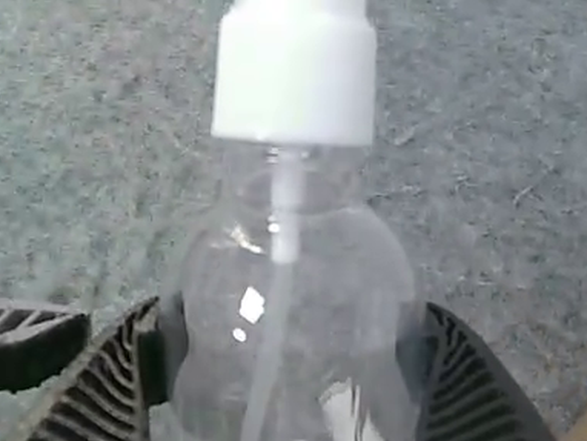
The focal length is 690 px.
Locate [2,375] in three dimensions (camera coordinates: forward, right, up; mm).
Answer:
(126, -51, -27)

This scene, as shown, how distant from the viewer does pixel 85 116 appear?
0.350m

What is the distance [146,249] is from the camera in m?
0.311

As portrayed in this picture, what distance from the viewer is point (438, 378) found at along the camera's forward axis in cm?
10.5

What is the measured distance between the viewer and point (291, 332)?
4.13 inches

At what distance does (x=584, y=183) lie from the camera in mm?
334

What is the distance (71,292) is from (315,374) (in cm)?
21.6

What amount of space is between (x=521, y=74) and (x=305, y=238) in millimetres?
304

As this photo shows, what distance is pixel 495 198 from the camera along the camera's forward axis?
0.329m

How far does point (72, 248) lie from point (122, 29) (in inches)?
5.34

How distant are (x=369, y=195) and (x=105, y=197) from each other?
12.3 cm

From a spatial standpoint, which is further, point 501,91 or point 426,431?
point 501,91

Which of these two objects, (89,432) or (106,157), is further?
(106,157)

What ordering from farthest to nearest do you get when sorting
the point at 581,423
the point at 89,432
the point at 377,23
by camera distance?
the point at 377,23 → the point at 581,423 → the point at 89,432

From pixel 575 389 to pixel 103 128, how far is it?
246mm

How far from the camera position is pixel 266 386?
108 millimetres

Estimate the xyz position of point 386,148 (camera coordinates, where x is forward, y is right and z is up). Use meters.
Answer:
(0.342, 0.046, 0.036)

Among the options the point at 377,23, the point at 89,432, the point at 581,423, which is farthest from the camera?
the point at 377,23

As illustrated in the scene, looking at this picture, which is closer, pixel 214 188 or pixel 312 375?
pixel 312 375

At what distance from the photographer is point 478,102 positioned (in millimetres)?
359

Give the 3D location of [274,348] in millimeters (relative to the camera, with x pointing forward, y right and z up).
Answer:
(106, -3, -19)

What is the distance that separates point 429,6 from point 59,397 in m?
0.351

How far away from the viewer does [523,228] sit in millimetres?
321
